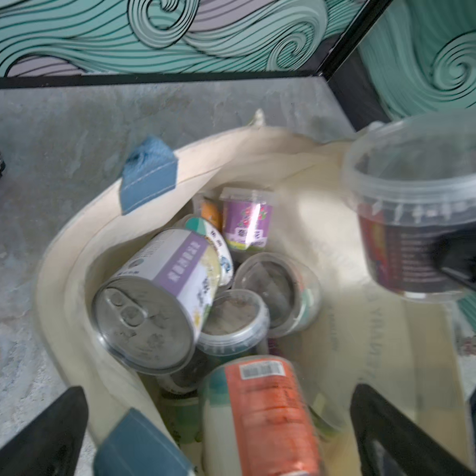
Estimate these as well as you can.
Operator: how far sideways is the labelled jars at (156, 297) from the tool tip
Robot: 0.041 metres left
Operator: Distance from the jaw tips to the labelled jars at (156, 297) along the approach axis?
Robot: 0.079 metres
